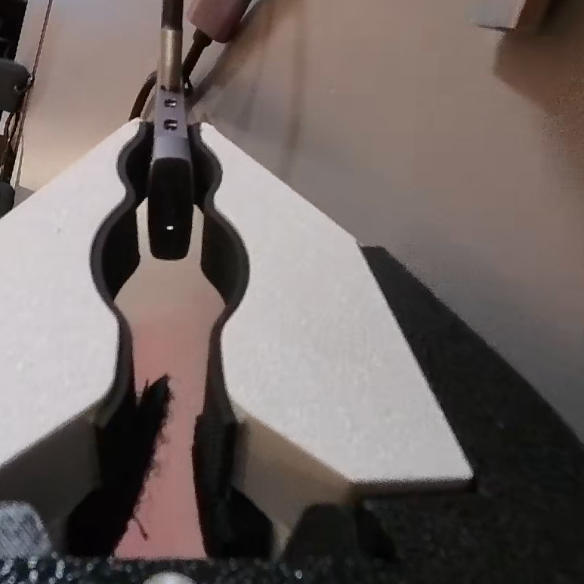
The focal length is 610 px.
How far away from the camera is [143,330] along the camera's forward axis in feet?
0.732

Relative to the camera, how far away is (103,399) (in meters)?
0.071

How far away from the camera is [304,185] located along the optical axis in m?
0.150

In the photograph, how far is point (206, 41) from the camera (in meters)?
0.191

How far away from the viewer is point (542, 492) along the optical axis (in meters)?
0.074

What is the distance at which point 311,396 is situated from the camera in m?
0.077
